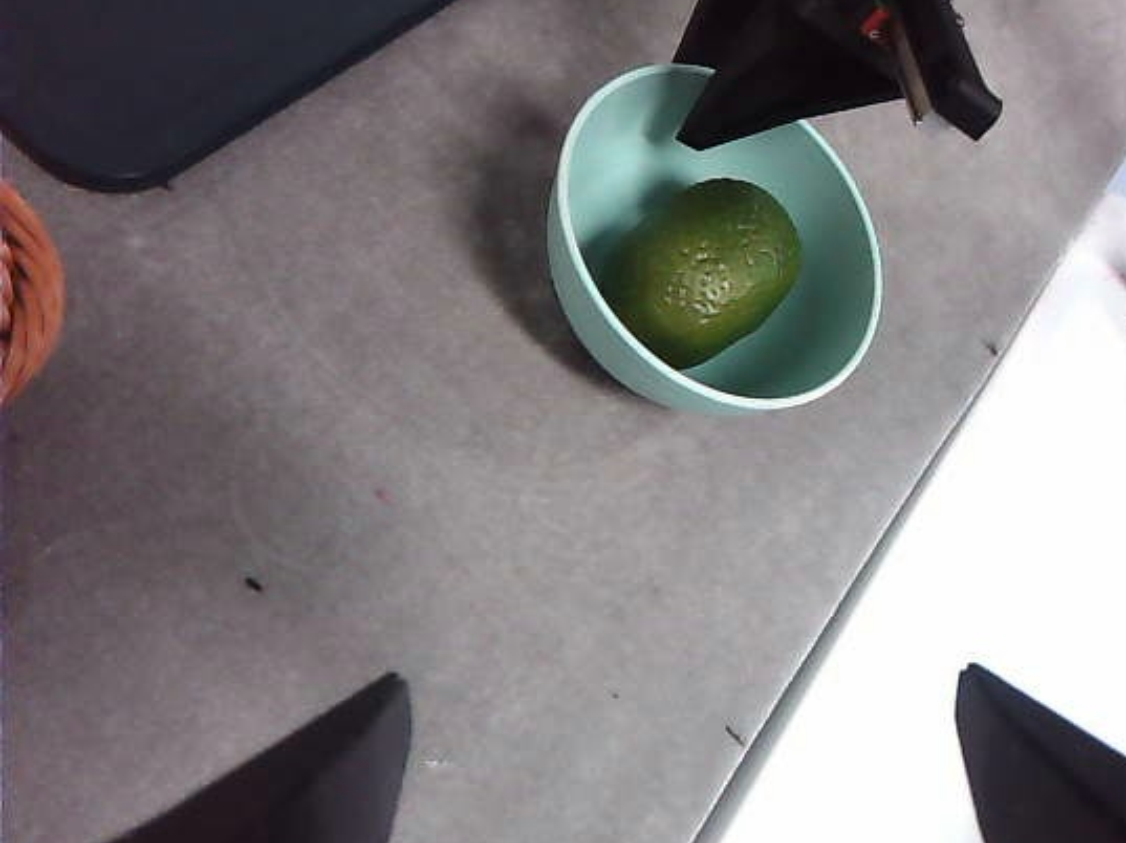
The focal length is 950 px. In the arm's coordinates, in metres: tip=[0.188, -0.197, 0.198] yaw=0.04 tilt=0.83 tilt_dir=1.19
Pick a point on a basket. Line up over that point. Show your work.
Basket: at (30, 261)
Where the gripper would land: (441, 782)
Error right in the picture ≈ -0.111 m
Error up in the picture ≈ 0.104 m
Picture right, in the arm's axes = (cos(yaw), sin(yaw)) = (cos(0.04), sin(0.04)) = (0.999, 0.040)
Picture up, in the arm's axes = (-sin(yaw), cos(yaw)) = (-0.040, 0.999)
Move = error right · picture right + error up · picture up = -0.111 · (0.999, 0.040) + 0.104 · (-0.040, 0.999) = (-0.115, 0.099) m
Target = tip + move = (0.188, -0.197) + (-0.115, 0.099) = (0.073, -0.098) m
Distance to move = √((-0.115)² + 0.099²) = 0.152 m
Already lined up (within 0.02 m)? 0.152 ≥ 0.02, so no
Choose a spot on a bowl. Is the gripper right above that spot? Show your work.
Bowl: at (621, 162)
Where the gripper would land: (441, 782)
Error right in the picture ≈ 0.038 m
Error up in the picture ≈ 0.206 m
Picture right, in the arm's axes = (cos(yaw), sin(yaw)) = (cos(0.04), sin(0.04)) = (0.999, 0.040)
Picture up, in the arm's axes = (-sin(yaw), cos(yaw)) = (-0.040, 0.999)
Move = error right · picture right + error up · picture up = 0.038 · (0.999, 0.040) + 0.206 · (-0.040, 0.999) = (0.030, 0.207) m
Target = tip + move = (0.188, -0.197) + (0.030, 0.207) = (0.218, 0.010) m
Distance to move = √(0.030² + 0.207²) = 0.209 m
Lined up (within 0.02 m)? 0.209 ≥ 0.02, so no
